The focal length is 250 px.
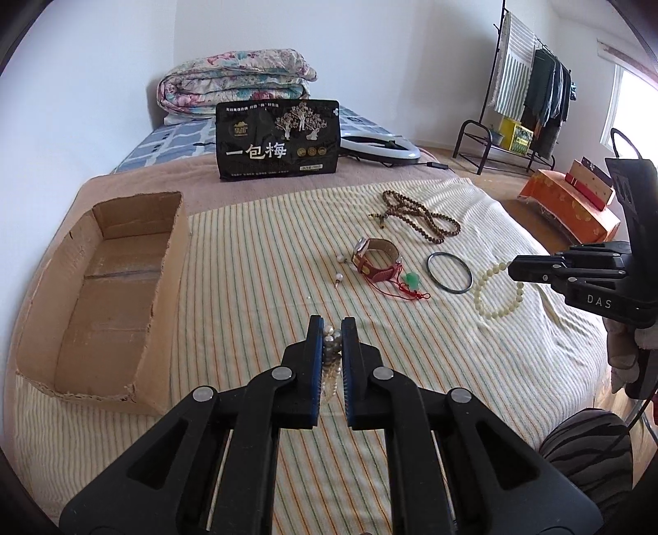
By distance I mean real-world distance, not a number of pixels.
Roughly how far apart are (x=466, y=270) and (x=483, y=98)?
2419 mm

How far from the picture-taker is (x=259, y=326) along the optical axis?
0.23 m

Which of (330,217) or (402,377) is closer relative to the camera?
(402,377)

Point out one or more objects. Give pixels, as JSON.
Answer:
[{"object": "ring light", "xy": [381, 146]}, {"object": "dark bangle", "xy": [449, 273]}, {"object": "open cardboard box", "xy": [111, 288]}, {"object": "orange box", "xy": [570, 206]}, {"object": "clothes rack", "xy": [531, 107]}, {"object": "red-strap watch", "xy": [376, 257]}]

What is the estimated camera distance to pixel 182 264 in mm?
258

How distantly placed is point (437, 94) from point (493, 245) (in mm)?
1931

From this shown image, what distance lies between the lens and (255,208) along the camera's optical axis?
37.1cm

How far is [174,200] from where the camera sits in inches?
10.78

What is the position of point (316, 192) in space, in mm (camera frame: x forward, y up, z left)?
(411, 111, 23)

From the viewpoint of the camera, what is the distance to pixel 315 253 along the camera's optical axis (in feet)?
1.01

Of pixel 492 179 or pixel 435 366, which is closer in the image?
pixel 435 366

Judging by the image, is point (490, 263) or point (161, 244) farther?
point (490, 263)

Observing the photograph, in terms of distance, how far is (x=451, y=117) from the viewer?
1.81 meters

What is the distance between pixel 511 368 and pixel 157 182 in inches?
26.07

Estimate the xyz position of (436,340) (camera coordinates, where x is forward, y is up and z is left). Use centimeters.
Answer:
(23.3, -8.2, -10.8)

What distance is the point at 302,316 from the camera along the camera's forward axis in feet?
0.79

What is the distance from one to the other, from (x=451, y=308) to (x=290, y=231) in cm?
22.5

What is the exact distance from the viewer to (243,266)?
27.9 centimetres
